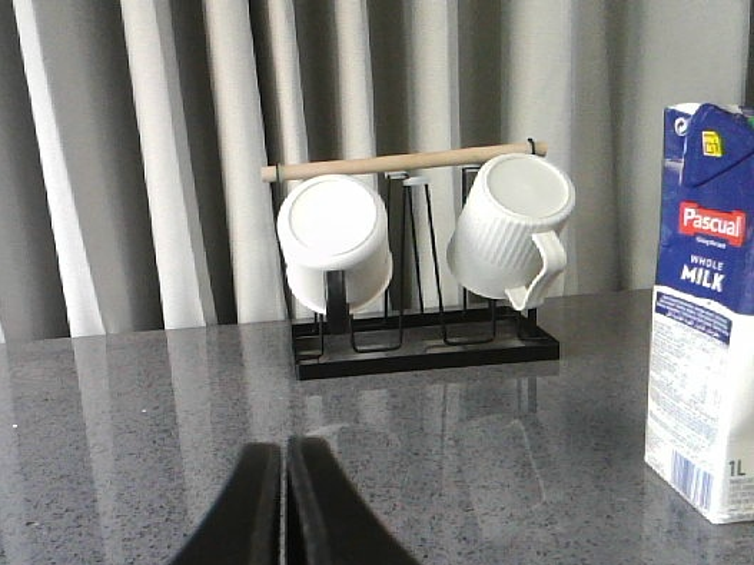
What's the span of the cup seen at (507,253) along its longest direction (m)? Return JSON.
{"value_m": 0.117}
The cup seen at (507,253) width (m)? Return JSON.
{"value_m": 0.081}
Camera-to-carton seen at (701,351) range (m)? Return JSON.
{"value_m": 0.348}
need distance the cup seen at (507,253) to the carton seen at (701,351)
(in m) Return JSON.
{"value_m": 0.209}
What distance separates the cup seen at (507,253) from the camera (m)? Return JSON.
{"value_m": 0.544}
